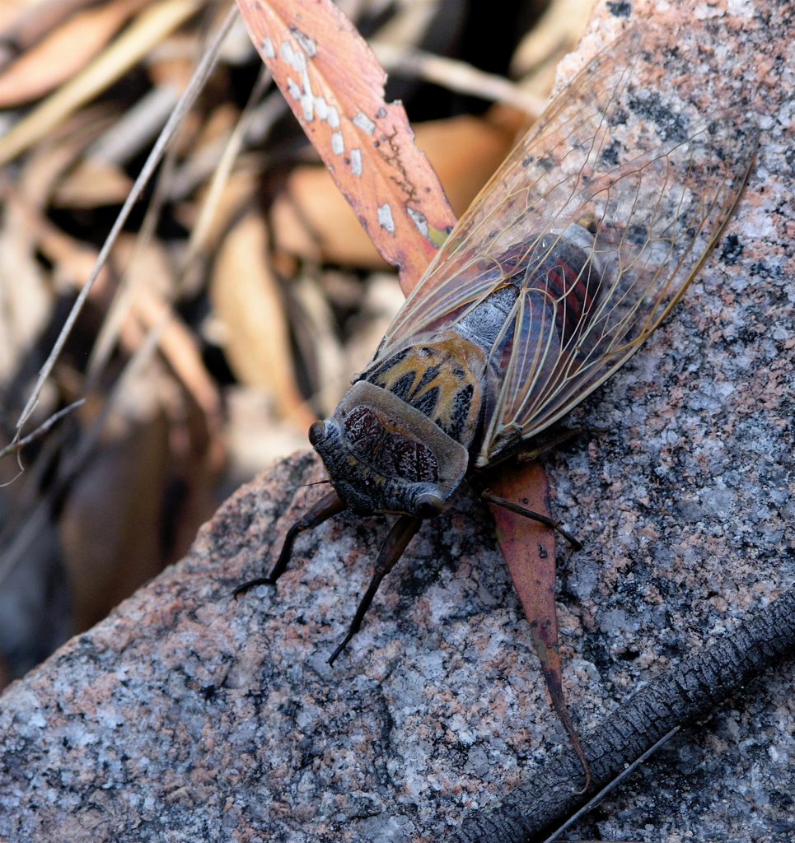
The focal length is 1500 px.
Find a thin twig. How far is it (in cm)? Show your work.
Location: (128, 206)
Opposite edges: (17, 428), (233, 10)
Size in the image = √((233 − 17)² + (428 − 10)²) = 471 px
True size ≈ 3.0 cm
Depth = focal length × true size ÷ size in the image = 1500 × 3.0 ÷ 471 = 9.6 cm
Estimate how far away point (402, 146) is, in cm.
9.8
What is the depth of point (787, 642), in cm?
8.7
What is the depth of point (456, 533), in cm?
9.5
